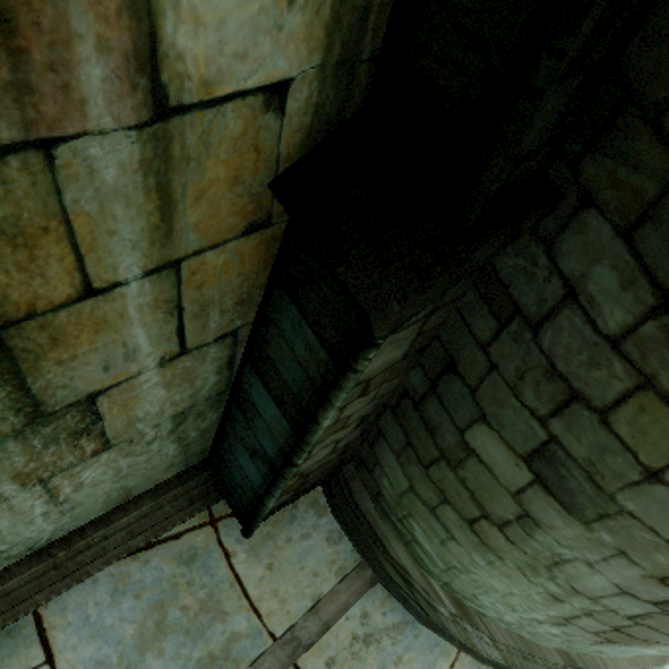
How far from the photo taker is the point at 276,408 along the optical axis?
4.14m

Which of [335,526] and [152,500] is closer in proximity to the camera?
[152,500]

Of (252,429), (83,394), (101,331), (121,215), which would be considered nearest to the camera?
(121,215)

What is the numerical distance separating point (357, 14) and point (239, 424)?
3208 millimetres

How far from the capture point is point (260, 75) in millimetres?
2271

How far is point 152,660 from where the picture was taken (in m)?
5.21

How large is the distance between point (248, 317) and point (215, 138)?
61.4 inches

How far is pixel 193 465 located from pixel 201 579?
970 millimetres

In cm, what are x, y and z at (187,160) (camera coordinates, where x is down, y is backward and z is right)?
(-63, -244, -51)

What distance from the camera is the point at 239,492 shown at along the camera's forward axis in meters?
5.46

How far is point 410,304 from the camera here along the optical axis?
2.54 metres

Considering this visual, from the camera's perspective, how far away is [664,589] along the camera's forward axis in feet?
10.8

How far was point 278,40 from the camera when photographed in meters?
2.18

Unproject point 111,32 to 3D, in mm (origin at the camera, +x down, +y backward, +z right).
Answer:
(-812, -1855, -584)

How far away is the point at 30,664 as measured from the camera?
5093 mm

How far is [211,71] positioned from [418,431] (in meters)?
2.93

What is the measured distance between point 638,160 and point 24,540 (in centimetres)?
479

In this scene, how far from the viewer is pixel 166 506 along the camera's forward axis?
18.5 feet

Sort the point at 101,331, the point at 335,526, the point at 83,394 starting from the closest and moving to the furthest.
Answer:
the point at 101,331
the point at 83,394
the point at 335,526

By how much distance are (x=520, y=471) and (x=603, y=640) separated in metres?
2.20

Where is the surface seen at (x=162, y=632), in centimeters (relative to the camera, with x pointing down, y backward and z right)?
(244, -531, -136)

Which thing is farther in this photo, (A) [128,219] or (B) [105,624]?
(B) [105,624]

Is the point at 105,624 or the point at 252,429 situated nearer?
the point at 252,429
